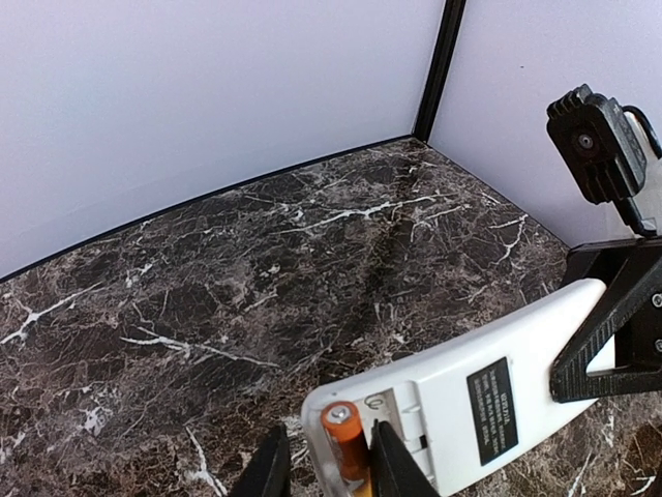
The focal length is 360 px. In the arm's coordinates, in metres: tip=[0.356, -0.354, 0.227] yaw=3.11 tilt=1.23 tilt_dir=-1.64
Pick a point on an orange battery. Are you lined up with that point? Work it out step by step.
Orange battery: at (341, 418)
Going straight down, the gripper lands at: (330, 438)
Error right in the picture ≈ 0.001 m
Error up in the picture ≈ 0.002 m
Picture right, in the arm's axes = (cos(yaw), sin(yaw)) = (cos(3.11), sin(3.11)) = (-1.000, 0.032)
Picture up, in the arm's axes = (-sin(yaw), cos(yaw)) = (-0.032, -1.000)
Move = error right * picture right + error up * picture up = 0.001 * (-1.000, 0.032) + 0.002 * (-0.032, -1.000) = (-0.001, -0.002) m
New position = tip + move = (0.356, -0.354) + (-0.001, -0.002) = (0.355, -0.356) m
Length of the move = sqrt((-0.001)^2 + (-0.002)^2) = 0.002 m
Lined up (within 0.02 m)? 0.002 < 0.02, so yes
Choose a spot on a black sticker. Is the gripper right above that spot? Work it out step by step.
Black sticker: at (490, 393)
Going straight down, the gripper lands at: (330, 438)
Error right in the picture ≈ 0.051 m
Error up in the picture ≈ 0.011 m
Picture right, in the arm's axes = (cos(yaw), sin(yaw)) = (cos(3.11), sin(3.11)) = (-1.000, 0.032)
Picture up, in the arm's axes = (-sin(yaw), cos(yaw)) = (-0.032, -1.000)
Move = error right * picture right + error up * picture up = 0.051 * (-1.000, 0.032) + 0.011 * (-0.032, -1.000) = (-0.051, -0.009) m
New position = tip + move = (0.356, -0.354) + (-0.051, -0.009) = (0.305, -0.363) m
Length of the move = sqrt((-0.051)^2 + (-0.009)^2) = 0.052 m
Lined up (within 0.02 m)? 0.052 >= 0.02, so no
